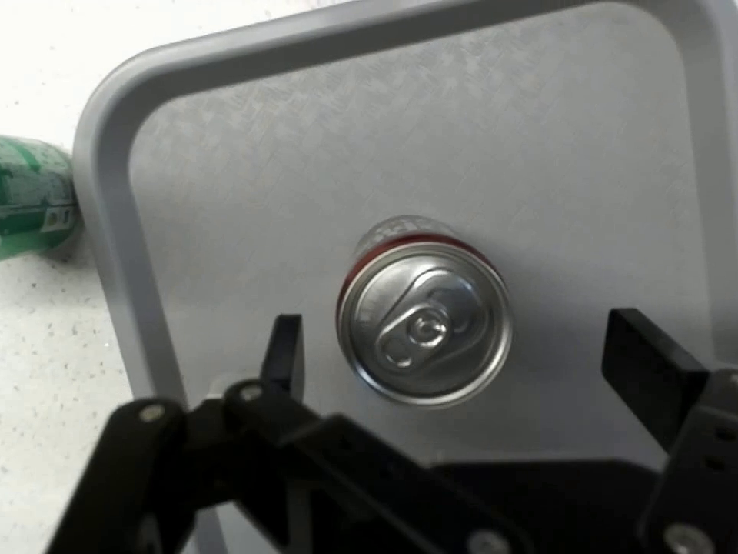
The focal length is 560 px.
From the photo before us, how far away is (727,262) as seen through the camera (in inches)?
10.52

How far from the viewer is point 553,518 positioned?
8.2 centimetres

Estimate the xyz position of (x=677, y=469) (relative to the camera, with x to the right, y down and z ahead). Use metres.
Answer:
(0.044, 0.028, 0.083)

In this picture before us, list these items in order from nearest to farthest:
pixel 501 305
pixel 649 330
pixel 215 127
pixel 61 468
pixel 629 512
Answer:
pixel 629 512 → pixel 649 330 → pixel 501 305 → pixel 215 127 → pixel 61 468

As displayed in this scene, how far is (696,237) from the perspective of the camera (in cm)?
27.5

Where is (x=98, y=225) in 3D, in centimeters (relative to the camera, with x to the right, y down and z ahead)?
(-12.8, -2.4, 25.9)

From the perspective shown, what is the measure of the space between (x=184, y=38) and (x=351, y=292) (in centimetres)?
16.7

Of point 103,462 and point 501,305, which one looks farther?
point 501,305

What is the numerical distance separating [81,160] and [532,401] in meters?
0.248

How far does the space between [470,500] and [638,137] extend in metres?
0.240

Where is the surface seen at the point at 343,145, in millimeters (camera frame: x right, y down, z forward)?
(-13, -63, 268)

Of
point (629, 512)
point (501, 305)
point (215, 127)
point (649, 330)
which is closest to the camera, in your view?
point (629, 512)

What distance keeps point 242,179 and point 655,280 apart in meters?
0.207

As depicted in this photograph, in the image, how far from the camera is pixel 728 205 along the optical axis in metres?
0.260

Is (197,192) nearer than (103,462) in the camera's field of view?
No

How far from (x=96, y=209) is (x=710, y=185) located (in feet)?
0.935

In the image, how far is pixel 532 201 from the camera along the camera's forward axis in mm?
272

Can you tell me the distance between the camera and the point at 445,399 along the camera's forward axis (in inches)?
7.11

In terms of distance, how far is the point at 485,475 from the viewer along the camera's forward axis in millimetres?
91

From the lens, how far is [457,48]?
25.9cm

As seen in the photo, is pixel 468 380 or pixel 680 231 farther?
pixel 680 231

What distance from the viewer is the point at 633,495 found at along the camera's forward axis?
87 millimetres

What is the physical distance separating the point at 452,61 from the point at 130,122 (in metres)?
0.154
